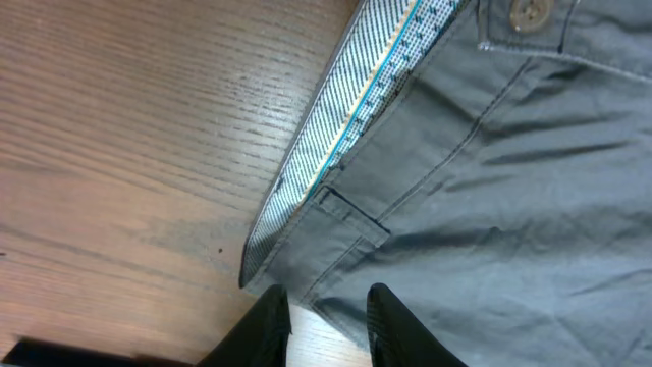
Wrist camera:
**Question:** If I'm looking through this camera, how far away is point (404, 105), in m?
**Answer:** 0.156 m

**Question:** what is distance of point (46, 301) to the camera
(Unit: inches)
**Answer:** 10.2 in

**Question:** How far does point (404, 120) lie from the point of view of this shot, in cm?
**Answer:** 16.0 cm

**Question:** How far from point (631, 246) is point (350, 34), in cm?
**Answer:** 19.9 cm

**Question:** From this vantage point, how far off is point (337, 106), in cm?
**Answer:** 15.7 cm

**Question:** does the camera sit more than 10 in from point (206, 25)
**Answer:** no

